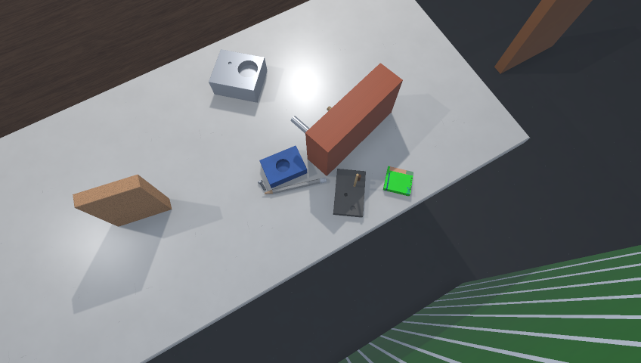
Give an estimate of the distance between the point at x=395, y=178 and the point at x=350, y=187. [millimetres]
99
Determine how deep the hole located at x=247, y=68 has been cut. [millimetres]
16
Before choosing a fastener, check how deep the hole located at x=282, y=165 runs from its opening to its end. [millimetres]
13
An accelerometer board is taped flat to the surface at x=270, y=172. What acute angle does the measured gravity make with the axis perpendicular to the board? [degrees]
0
